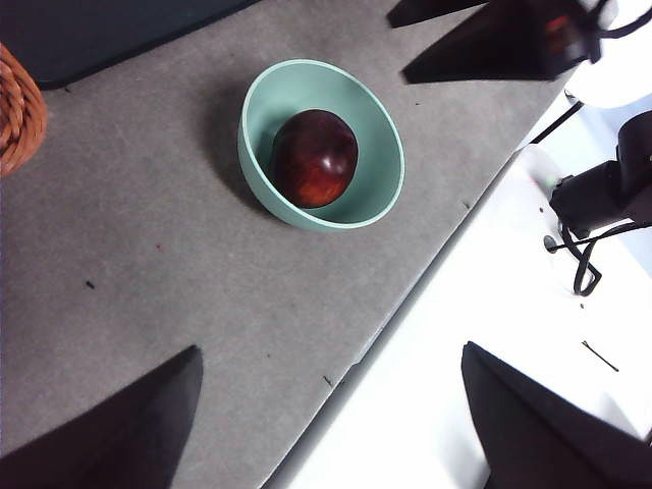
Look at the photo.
[request] What left-right shift would put the TCP in line with the plum, in inches?
[reply] 0.5 in to the left
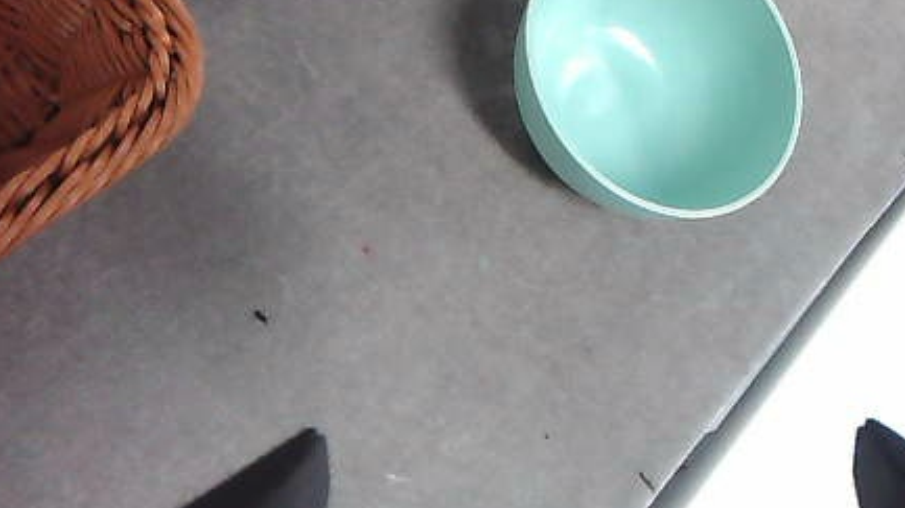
[request] What left-right shift would put the TCP in line with the bowl at pixel (659, 65), in inches?
[reply] 1.1 in to the right
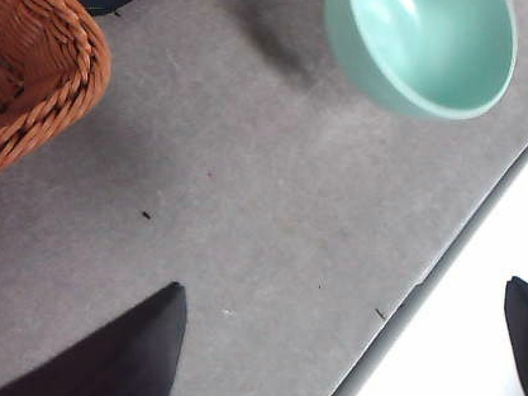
[request] What left-right shift would put the TCP in line with the basket at pixel (3, 42), in inches?
[reply] 7.0 in to the left
